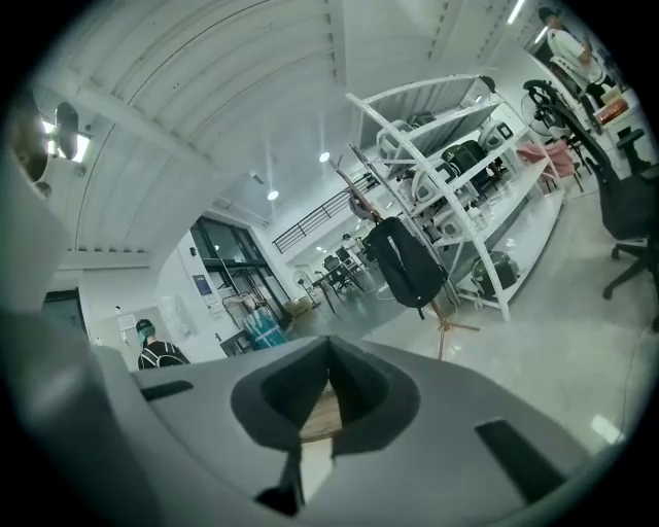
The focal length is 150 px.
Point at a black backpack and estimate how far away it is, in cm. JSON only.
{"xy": [404, 265], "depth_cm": 86.6}
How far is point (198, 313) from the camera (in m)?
2.211
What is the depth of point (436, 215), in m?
1.170
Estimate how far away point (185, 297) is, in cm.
214.3
